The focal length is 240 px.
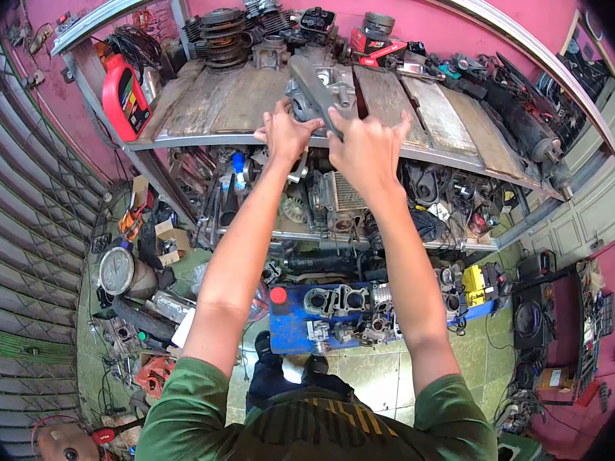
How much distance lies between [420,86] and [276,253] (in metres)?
1.169

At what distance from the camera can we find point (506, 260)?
155.1 centimetres

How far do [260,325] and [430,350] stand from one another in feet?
3.987

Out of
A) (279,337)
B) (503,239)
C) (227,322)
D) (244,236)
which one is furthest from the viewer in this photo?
(503,239)

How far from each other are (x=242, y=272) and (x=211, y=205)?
786 millimetres

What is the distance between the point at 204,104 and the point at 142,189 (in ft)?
4.426

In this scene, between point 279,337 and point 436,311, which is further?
point 279,337

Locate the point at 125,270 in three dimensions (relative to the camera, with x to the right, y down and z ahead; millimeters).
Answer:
(-1046, 230, 1060)

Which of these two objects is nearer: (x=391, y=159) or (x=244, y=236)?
(x=391, y=159)

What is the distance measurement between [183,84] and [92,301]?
1.661m

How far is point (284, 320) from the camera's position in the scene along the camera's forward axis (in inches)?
34.68

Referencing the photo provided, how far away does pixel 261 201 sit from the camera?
356mm

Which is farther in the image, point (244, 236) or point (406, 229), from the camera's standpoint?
point (244, 236)

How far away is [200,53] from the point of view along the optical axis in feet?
1.962

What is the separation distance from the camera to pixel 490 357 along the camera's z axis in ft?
3.805

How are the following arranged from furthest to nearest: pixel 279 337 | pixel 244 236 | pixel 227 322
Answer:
pixel 279 337 > pixel 244 236 > pixel 227 322

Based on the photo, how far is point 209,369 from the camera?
21.5 centimetres

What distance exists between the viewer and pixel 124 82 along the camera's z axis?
33.6cm

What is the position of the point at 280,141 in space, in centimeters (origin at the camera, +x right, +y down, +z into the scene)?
(-4.5, -15.1, 38.1)

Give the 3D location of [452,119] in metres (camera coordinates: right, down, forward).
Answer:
(0.441, -0.331, 0.557)

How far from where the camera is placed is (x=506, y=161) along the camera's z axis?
50.9 centimetres

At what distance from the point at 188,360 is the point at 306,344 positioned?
70.1 centimetres

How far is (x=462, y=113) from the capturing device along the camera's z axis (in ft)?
1.934
